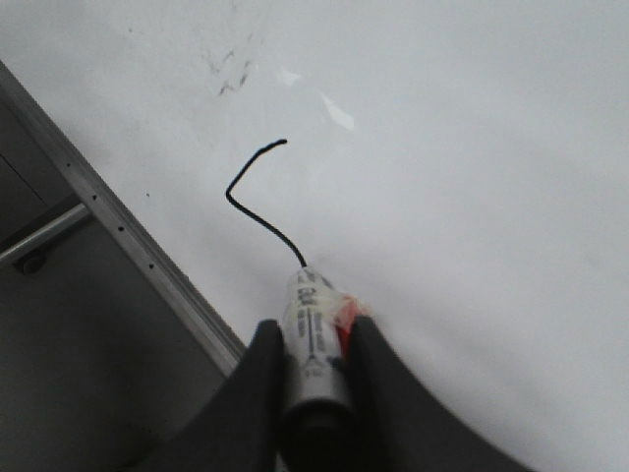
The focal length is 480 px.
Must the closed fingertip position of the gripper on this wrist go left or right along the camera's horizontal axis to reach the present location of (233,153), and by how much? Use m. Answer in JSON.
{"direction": "left", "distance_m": 0.042}

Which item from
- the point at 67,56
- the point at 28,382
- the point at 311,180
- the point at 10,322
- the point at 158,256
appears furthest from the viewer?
the point at 10,322

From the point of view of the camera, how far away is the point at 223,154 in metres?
0.236

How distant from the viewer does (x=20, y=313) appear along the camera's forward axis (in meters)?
1.070

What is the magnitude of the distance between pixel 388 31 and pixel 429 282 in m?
0.097

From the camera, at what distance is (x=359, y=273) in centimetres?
19.9

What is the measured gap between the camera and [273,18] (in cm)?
21.5

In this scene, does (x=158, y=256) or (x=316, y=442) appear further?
(x=158, y=256)

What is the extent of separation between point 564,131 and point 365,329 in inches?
3.97

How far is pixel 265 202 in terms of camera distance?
0.223 metres

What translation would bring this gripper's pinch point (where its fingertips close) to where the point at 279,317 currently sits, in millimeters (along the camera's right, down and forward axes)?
(-19, 10, 105)

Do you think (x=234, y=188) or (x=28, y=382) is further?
(x=28, y=382)

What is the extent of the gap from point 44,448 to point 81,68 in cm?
92.5

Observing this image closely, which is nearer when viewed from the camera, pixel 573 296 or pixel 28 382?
pixel 573 296

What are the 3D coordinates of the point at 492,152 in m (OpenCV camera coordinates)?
(0.061, -0.025, 0.168)

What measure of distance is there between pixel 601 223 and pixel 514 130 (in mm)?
41

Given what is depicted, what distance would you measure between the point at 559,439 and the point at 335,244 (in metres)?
0.106

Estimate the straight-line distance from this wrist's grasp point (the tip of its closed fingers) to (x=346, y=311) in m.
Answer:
0.044

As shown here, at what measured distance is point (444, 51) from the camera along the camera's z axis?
17.5 centimetres

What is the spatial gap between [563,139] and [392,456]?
13.0 cm

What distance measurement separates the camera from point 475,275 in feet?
0.570

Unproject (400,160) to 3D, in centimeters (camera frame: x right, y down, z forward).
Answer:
(3.2, -2.5, 18.6)

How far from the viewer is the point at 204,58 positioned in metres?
0.238

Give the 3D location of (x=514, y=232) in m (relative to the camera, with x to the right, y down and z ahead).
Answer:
(0.067, 0.002, 0.166)

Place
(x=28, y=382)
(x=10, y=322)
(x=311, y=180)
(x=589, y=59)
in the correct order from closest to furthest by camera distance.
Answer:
(x=589, y=59)
(x=311, y=180)
(x=28, y=382)
(x=10, y=322)

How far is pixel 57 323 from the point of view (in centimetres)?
104.9

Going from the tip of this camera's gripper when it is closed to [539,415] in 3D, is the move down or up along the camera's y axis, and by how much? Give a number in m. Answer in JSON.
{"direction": "down", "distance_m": 0.033}
